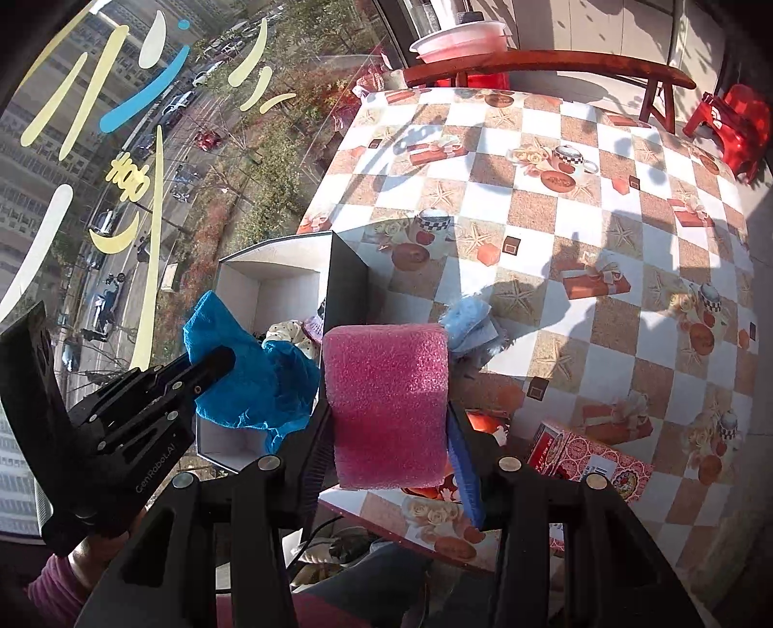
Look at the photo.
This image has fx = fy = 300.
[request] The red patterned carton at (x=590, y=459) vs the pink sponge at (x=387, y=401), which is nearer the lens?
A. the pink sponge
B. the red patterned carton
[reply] A.
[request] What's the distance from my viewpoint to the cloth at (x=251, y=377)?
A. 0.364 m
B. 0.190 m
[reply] B.
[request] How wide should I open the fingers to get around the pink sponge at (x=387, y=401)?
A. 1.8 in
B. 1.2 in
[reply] A.
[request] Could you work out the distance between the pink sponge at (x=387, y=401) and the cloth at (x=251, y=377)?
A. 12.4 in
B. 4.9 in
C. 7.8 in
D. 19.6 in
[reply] B.
